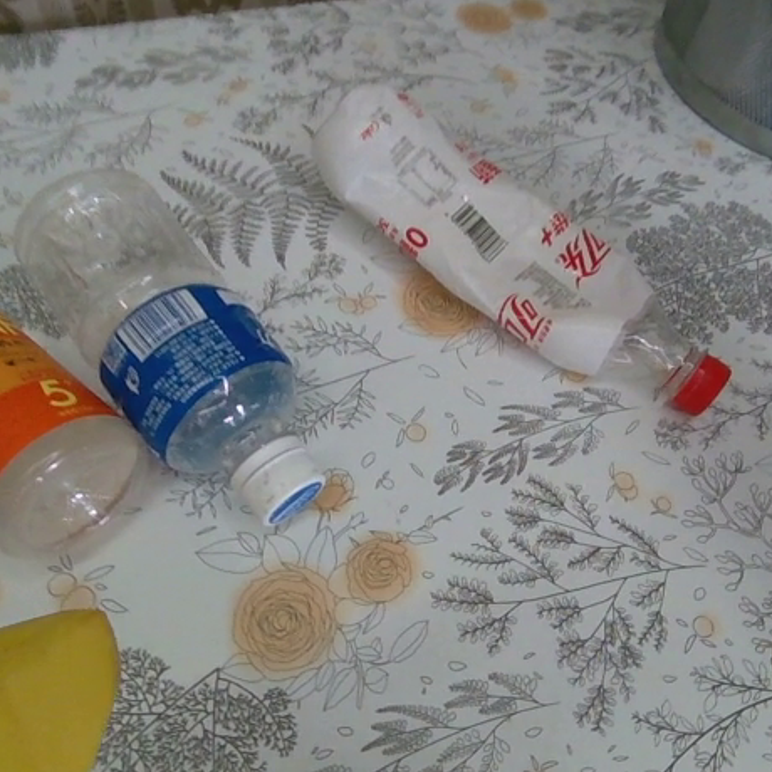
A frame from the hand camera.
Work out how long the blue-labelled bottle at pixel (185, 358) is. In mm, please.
162

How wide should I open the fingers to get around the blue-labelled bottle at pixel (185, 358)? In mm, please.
62

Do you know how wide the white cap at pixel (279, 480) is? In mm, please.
28

